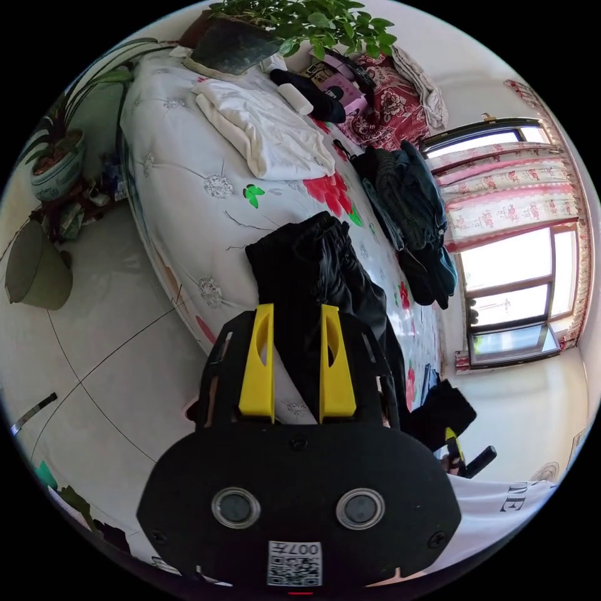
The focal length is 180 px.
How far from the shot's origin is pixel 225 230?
0.149 meters

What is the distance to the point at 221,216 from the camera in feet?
0.481

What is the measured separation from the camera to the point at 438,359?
4.836 ft

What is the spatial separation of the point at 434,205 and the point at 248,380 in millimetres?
584

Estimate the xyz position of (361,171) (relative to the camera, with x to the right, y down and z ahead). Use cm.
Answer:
(19.4, -44.4, 46.8)

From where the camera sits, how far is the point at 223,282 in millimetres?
152

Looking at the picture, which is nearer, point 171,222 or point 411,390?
point 171,222

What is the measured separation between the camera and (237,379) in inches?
2.76

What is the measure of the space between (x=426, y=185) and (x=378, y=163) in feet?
0.607

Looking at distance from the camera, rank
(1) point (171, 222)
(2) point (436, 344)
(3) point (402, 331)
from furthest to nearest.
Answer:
(2) point (436, 344) > (3) point (402, 331) > (1) point (171, 222)

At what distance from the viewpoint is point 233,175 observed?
15.5 cm

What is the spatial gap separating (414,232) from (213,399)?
0.673 m

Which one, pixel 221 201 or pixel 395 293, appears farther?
pixel 395 293

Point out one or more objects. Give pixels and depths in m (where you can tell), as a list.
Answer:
- window (513, 275)
- folded white cloth (263, 128)
- flowered bed (188, 181): 0.125 m
- black pants (313, 262)
- potted plant (275, 28)
- tiled floor (94, 325)

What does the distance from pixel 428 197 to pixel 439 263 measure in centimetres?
29.8

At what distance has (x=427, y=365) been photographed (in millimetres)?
799

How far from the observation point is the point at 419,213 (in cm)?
41.9

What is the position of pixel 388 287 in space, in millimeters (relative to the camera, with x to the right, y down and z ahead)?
(236, -49, 453)
